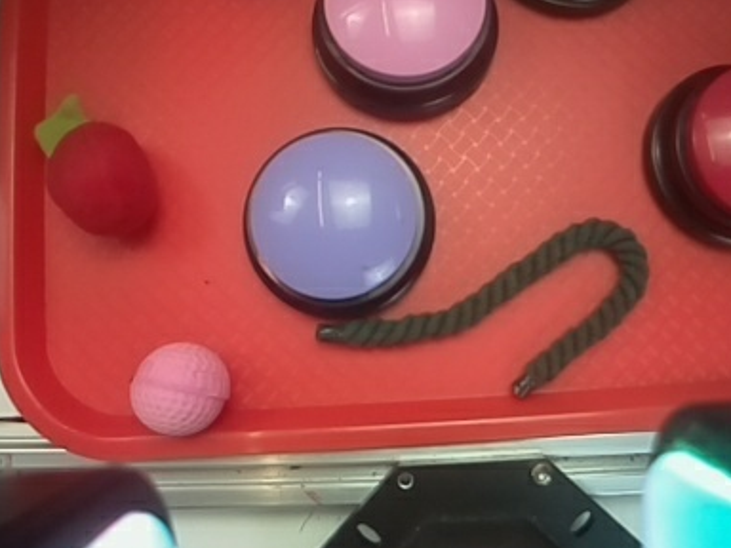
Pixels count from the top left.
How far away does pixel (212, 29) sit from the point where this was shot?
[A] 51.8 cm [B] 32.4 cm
B
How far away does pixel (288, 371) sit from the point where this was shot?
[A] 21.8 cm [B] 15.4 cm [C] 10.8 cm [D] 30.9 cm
D
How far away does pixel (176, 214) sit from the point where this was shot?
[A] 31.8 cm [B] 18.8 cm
A
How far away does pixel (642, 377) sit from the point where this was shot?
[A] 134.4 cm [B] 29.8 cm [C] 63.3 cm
B
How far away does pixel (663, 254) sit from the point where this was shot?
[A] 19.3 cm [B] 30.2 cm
B
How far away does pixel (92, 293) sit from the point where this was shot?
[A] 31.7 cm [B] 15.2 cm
A
